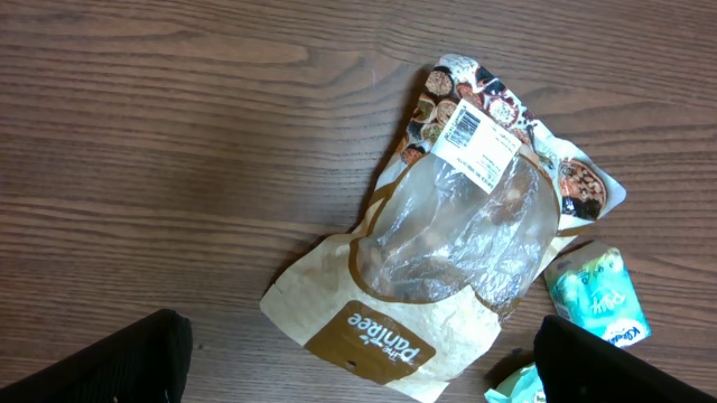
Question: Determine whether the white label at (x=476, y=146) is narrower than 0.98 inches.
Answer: nope

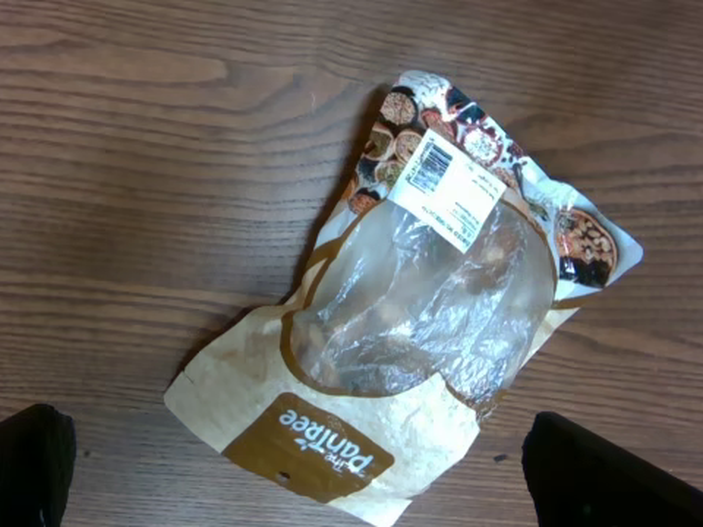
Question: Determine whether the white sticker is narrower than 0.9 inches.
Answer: nope

